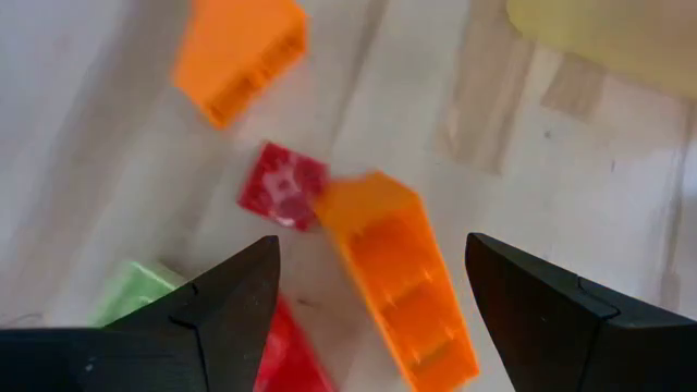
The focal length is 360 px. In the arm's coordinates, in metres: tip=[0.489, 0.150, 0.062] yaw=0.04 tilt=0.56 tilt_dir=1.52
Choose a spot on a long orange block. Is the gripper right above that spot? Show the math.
Long orange block: at (398, 278)
Where the gripper would land: (374, 255)
Gap right in the image ≈ 0.009 m
Gap up in the image ≈ -0.007 m
Image right, in the arm's axes = (cos(yaw), sin(yaw)) = (cos(0.04), sin(0.04)) = (0.999, 0.040)
Image up, in the arm's axes = (-sin(yaw), cos(yaw)) = (-0.040, 0.999)
Move = gap right * image right + gap up * image up = 0.009 * (0.999, 0.040) + (-0.007) * (-0.040, 0.999) = (0.009, -0.007) m
Target = tip + move = (0.489, 0.150) + (0.009, -0.007) = (0.498, 0.143) m
Length of the move = sqrt(0.009^2 + (-0.007)^2) = 0.011 m
Lined up (within 0.02 m)? 0.011 < 0.02, so yes
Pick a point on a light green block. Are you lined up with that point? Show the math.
Light green block: at (137, 294)
Where the gripper would land: (374, 255)
Gap right in the image ≈ -0.091 m
Gap up in the image ≈ -0.014 m
Image right, in the arm's axes = (cos(yaw), sin(yaw)) = (cos(0.04), sin(0.04)) = (0.999, 0.040)
Image up, in the arm's axes = (-sin(yaw), cos(yaw)) = (-0.040, 0.999)
Move = gap right * image right + gap up * image up = -0.091 * (0.999, 0.040) + (-0.014) * (-0.040, 0.999) = (-0.090, -0.018) m
Target = tip + move = (0.489, 0.150) + (-0.090, -0.018) = (0.399, 0.132) m
Length of the move = sqrt((-0.090)^2 + (-0.018)^2) = 0.092 m
Lined up (within 0.02 m)? 0.092 >= 0.02, so no
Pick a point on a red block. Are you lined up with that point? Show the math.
Red block: at (285, 184)
Where the gripper would land: (374, 255)
Gap right in the image ≈ -0.034 m
Gap up in the image ≈ 0.031 m
Image right, in the arm's axes = (cos(yaw), sin(yaw)) = (cos(0.04), sin(0.04)) = (0.999, 0.040)
Image up, in the arm's axes = (-sin(yaw), cos(yaw)) = (-0.040, 0.999)
Move = gap right * image right + gap up * image up = -0.034 * (0.999, 0.040) + 0.031 * (-0.040, 0.999) = (-0.035, 0.030) m
Target = tip + move = (0.489, 0.150) + (-0.035, 0.030) = (0.454, 0.180) m
Length of the move = sqrt((-0.035)^2 + 0.030^2) = 0.046 m
Lined up (within 0.02 m)? 0.046 >= 0.02, so no
